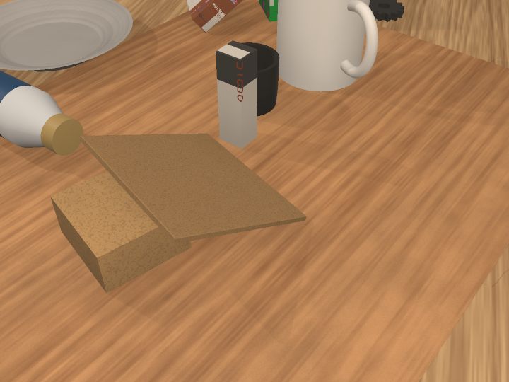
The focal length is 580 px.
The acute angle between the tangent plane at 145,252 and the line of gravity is 0°.
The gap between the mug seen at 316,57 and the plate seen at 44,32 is 15 centimetres.
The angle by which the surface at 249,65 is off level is 90°.
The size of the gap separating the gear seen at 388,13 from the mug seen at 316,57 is 9 centimetres.
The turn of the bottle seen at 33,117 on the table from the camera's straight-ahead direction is 55°.
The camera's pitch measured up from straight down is 48°.
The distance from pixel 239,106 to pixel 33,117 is 16 centimetres.
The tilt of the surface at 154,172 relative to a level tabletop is 23°.
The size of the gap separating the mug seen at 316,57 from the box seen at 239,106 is 9 centimetres.
